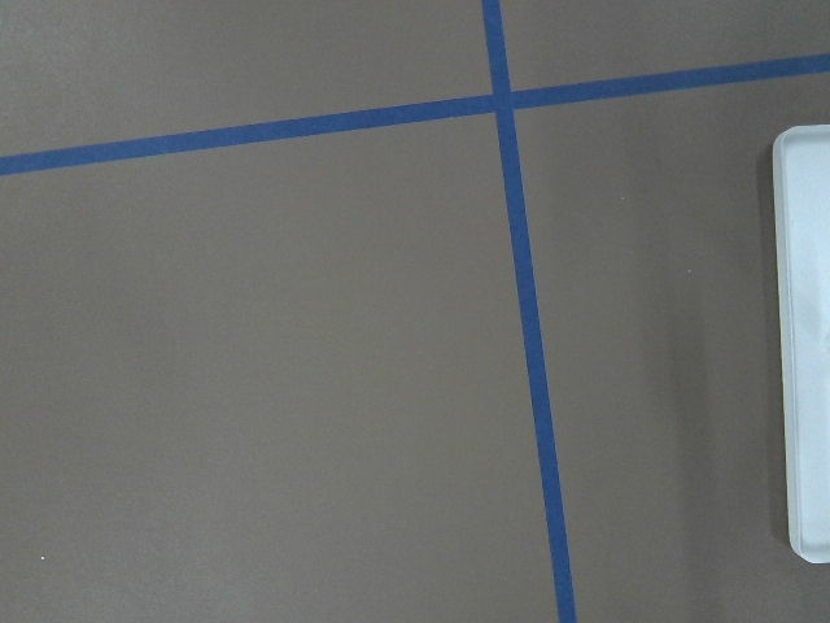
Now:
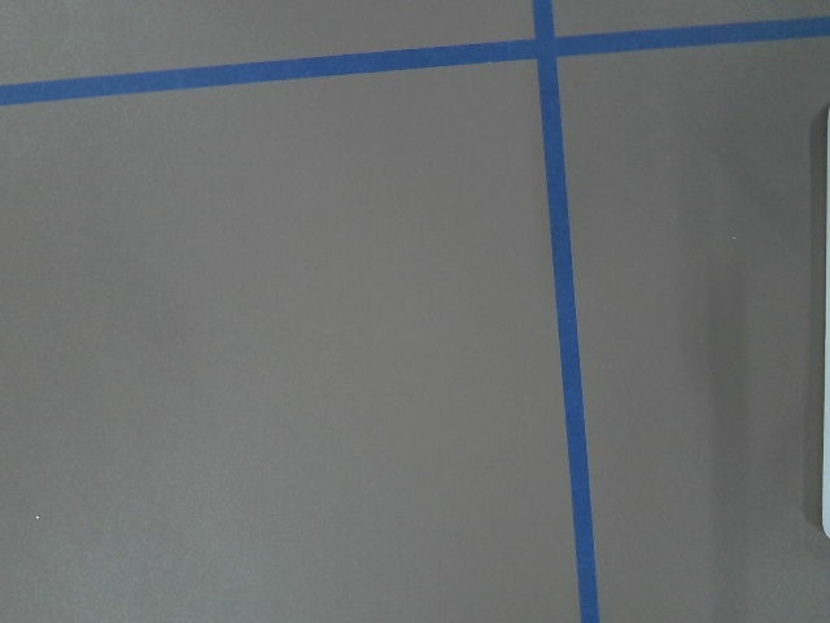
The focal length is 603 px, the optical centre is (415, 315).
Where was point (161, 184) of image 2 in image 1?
[150, 242]
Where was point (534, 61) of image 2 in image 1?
[493, 114]
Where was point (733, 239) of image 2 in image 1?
[688, 272]
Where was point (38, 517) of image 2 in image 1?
[43, 557]
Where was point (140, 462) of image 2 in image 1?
[137, 502]
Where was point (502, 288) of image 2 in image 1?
[472, 326]
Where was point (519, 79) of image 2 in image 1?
[479, 131]
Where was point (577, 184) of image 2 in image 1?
[538, 227]
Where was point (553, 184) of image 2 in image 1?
[515, 227]
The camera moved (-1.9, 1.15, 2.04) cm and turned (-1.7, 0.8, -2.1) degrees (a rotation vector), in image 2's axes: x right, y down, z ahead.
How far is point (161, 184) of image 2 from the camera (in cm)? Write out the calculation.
In image 1: (150, 242)
Lens distortion: small
Without the rotation = (150, 242) rotated by (1.7, -0.8, 2.1) degrees = (142, 213)
Parallax in y = 213 − 184 = 29 px
Pixels from centre = 213 − 315 = -102 px
Depth = (focal length × move down − pixels from centre × move ahead) / parallax = (603 × 1.15 − (-102) × 2.04) / 29 = (693.45 − (-208.08)) / 29 = 901.53 / 29 = 31.1 cm
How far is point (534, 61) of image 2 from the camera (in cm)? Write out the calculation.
In image 1: (493, 114)
Lens distortion: small
Without the rotation = (493, 114) rotated by (1.7, -0.8, 2.1) degrees = (493, 97)
Parallax in x = 493 − 534 = -41 px
Pixels from centre = 493 − 415 = 78 px
Depth = (focal length × move right − pixels from centre × move ahead) / parallax = (603 × (-1.9) − 78 × 2.04) / (-41) = (-1145.7 − 159.12) / (-41) = -1304.82 / (-41) = 31.8 cm
